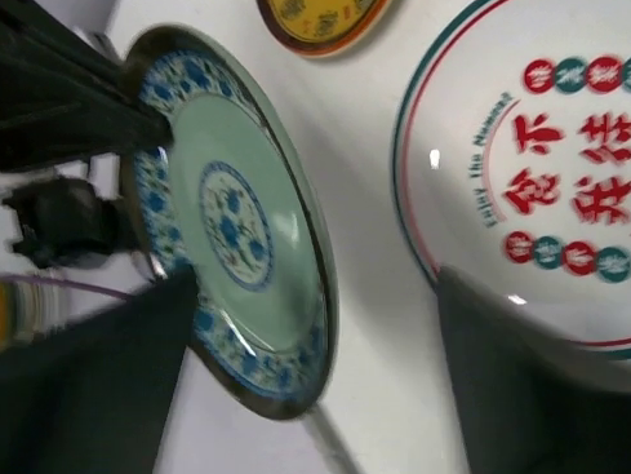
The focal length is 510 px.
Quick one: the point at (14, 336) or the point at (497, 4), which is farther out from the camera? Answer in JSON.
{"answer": "point at (14, 336)"}
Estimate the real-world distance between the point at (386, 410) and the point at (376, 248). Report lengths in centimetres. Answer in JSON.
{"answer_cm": 12.4}
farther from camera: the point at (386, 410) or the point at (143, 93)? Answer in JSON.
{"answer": "point at (386, 410)"}
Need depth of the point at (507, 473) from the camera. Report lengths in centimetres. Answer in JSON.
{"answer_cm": 9.0}
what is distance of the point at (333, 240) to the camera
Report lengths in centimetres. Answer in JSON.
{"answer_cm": 41.0}
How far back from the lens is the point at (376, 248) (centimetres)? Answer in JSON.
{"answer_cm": 38.1}
